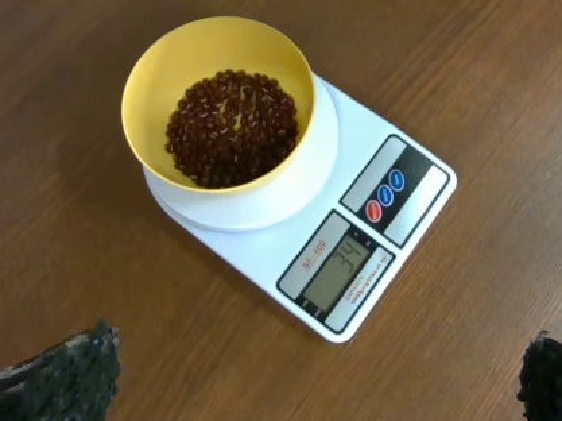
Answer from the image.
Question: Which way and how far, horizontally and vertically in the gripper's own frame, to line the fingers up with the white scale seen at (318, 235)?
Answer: 0.6 centimeters to the left / 8.4 centimeters down.

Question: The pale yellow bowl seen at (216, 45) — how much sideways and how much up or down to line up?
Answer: 7.6 centimeters to the left / 3.8 centimeters up.

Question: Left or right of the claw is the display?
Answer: Right.

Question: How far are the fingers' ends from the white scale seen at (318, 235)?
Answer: Approximately 21.3 centimeters.

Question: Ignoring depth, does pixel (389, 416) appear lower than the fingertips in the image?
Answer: Yes.

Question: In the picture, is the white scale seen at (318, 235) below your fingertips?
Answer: No.

